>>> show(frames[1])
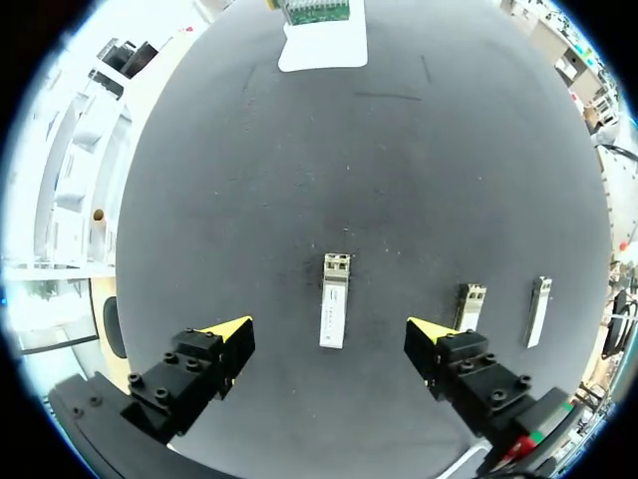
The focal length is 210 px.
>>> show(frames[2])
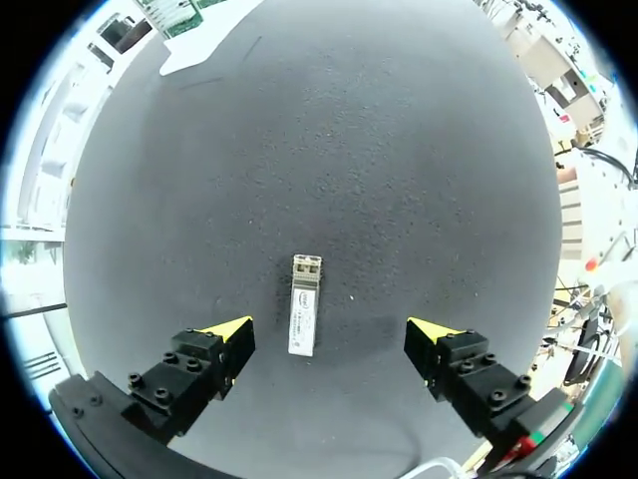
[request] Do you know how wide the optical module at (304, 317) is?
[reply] 1.4 centimeters
